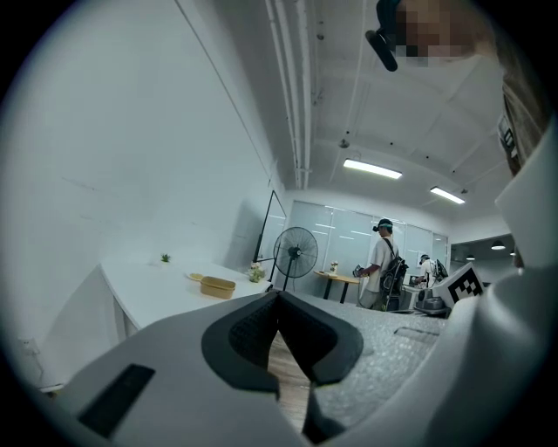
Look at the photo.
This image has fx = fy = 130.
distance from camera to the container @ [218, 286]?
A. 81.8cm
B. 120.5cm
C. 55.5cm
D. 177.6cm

C

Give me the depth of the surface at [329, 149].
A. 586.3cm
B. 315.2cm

B

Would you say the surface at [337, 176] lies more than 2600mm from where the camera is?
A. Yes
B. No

A

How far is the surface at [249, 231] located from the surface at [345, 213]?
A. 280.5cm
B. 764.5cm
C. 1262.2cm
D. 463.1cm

A

